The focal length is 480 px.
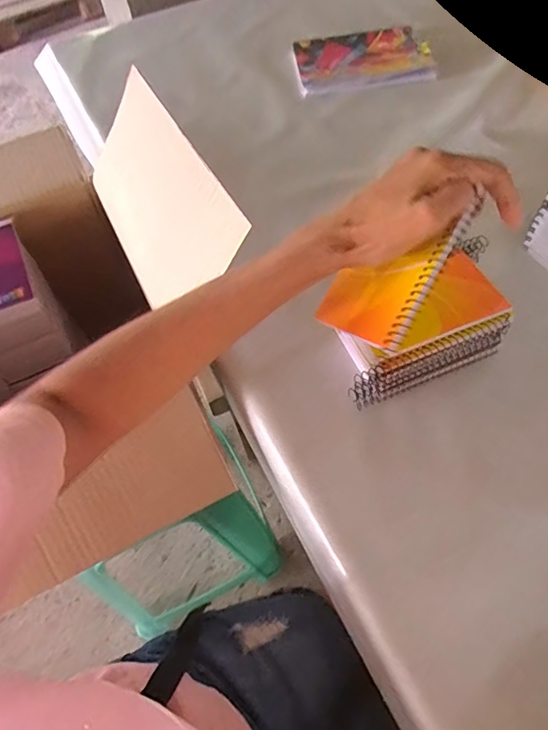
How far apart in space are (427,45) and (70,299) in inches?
24.90

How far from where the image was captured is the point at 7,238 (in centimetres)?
52.8

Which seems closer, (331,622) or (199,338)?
(199,338)

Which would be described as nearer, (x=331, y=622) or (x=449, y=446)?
(x=449, y=446)

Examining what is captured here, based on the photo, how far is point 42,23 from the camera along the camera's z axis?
1965 mm

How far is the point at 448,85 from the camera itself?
666 mm

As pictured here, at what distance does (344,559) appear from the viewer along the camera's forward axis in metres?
0.378

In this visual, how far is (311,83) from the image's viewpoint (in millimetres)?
700

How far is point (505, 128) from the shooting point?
61.9cm

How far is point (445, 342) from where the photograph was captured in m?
0.410

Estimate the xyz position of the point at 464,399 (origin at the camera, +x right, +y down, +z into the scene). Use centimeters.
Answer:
(17.1, 3.1, 43.3)

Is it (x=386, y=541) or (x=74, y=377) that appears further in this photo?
(x=386, y=541)

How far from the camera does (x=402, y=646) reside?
34.3 centimetres

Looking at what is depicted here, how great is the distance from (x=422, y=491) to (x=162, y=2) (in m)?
0.994

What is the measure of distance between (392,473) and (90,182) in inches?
18.47

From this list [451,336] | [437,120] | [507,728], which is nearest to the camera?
[507,728]

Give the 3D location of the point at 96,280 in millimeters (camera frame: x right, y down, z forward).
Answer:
(-244, -116, 662)

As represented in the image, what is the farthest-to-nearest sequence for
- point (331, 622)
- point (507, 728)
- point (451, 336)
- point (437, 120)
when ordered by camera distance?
point (437, 120) → point (331, 622) → point (451, 336) → point (507, 728)

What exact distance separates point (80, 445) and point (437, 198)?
0.952 ft

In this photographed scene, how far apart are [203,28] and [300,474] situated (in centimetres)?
75.9

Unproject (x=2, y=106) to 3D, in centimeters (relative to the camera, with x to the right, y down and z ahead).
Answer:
(-103.2, -98.3, 182.6)

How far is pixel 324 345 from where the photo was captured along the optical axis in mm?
473

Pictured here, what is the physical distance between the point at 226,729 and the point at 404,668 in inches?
6.07
